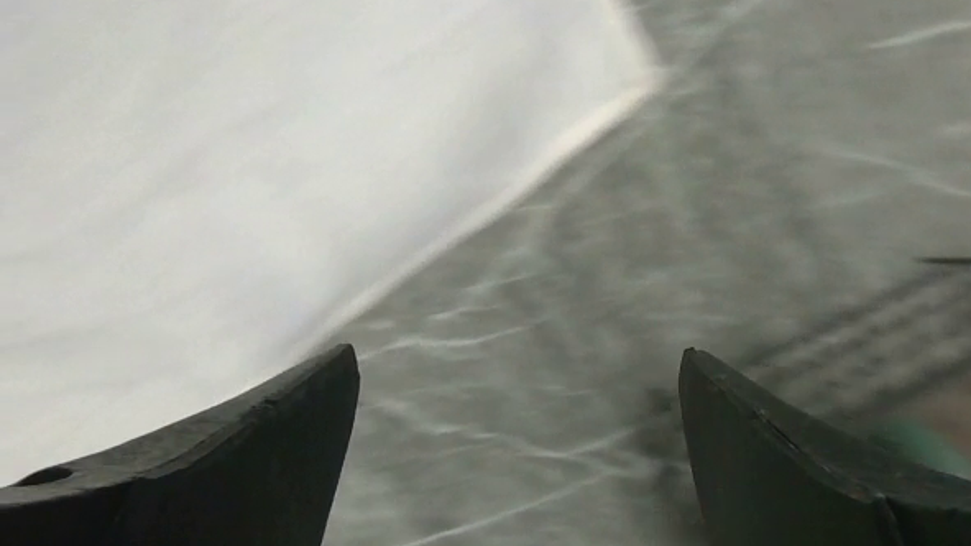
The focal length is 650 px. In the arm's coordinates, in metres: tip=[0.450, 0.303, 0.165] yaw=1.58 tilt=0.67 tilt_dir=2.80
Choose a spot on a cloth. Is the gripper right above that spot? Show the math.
Cloth: at (271, 97)
Where the gripper would land: (444, 244)
Offset right in the image: about -0.066 m
Offset up in the image: about 0.064 m
Image right, in the arm's axes = (cos(yaw), sin(yaw)) = (cos(1.58), sin(1.58)) = (-0.009, 1.000)
Image up, in the arm's axes = (-sin(yaw), cos(yaw)) = (-1.000, -0.009)
Move = offset right * image right + offset up * image up = -0.066 * (-0.009, 1.000) + 0.064 * (-1.000, -0.009) = (-0.063, -0.067) m
Target = tip + move = (0.450, 0.303) + (-0.063, -0.067) = (0.387, 0.236) m
Length of the move = sqrt((-0.063)^2 + (-0.067)^2) = 0.092 m
Lined up (within 0.02 m)? 0.092 >= 0.02, so no
